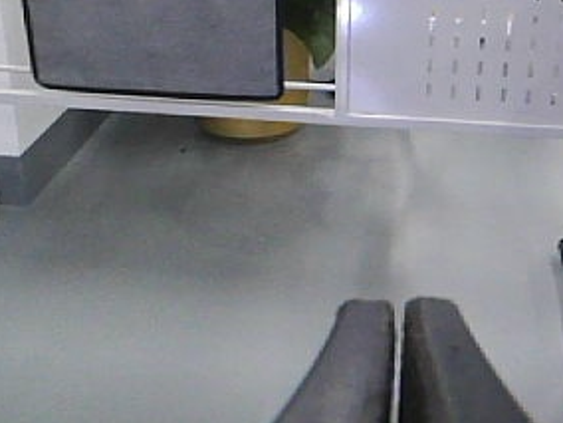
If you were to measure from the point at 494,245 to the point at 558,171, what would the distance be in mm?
413

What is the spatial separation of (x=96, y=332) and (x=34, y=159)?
0.570 m

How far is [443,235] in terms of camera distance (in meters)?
2.063

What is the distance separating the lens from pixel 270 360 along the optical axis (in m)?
1.701

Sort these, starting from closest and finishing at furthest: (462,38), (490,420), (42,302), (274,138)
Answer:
1. (490,420)
2. (462,38)
3. (42,302)
4. (274,138)

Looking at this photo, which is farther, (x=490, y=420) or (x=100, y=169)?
(x=100, y=169)

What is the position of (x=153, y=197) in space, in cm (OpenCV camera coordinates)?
(-28.1, -3.3, 222.7)

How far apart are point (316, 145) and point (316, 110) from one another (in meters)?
0.892

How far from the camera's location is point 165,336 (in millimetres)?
1764

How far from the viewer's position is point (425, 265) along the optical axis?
6.432ft

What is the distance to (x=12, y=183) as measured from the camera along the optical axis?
2.172 m

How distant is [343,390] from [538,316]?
1.772 metres

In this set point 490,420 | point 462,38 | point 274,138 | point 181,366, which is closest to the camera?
point 490,420

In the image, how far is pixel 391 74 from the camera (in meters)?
1.526

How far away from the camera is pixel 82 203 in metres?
2.201

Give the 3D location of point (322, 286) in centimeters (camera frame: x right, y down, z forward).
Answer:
(7.7, 14.4, 189.4)

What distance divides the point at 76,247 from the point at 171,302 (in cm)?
29.3

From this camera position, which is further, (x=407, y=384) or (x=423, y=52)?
(x=423, y=52)

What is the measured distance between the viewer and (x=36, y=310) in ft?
6.047

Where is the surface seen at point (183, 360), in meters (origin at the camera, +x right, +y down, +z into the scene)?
(-0.161, 0.247, 1.706)

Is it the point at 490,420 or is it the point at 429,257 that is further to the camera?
the point at 429,257

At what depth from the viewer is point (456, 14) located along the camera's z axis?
145.8cm

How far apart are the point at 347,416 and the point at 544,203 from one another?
2.177 metres
